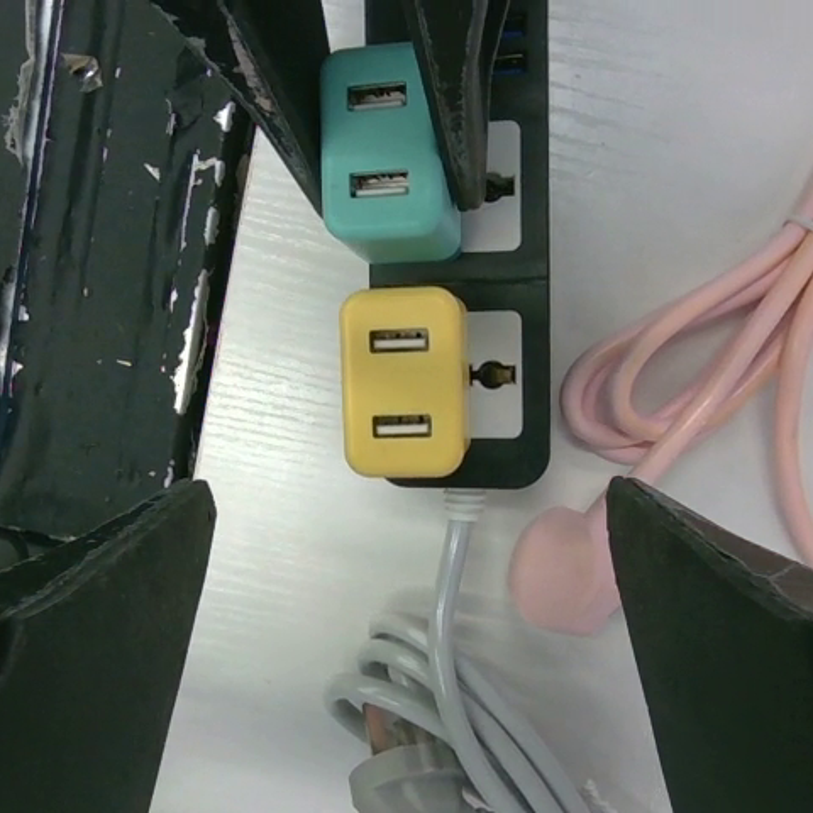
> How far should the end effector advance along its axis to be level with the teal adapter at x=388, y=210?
About 4.5 centimetres, forward only.
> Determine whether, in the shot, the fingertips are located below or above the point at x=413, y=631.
In the shot, the fingertips are above the point at x=413, y=631.
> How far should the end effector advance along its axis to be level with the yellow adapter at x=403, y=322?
About 2.9 centimetres, forward only.
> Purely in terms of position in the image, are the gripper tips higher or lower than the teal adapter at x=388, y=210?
The gripper tips are lower in the image.
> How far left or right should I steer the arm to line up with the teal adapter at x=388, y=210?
Best guess: 0.3 centimetres left.
